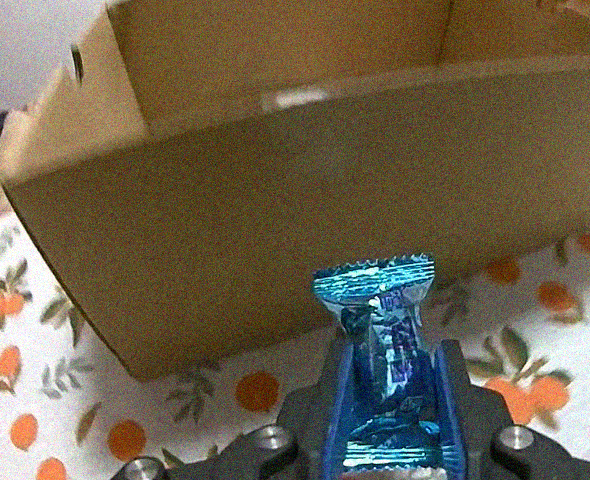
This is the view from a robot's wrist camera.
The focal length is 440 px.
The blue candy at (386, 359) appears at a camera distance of 112 millimeters.
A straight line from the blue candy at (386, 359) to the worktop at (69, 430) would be 166 millimeters long.
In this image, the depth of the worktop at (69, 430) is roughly 180 millimeters.
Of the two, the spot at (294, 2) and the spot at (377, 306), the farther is the spot at (294, 2).
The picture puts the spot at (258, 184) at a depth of 136 millimeters.
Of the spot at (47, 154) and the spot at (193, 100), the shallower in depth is the spot at (47, 154).
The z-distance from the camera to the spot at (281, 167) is 134 millimeters.
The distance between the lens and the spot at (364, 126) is 130 millimeters.
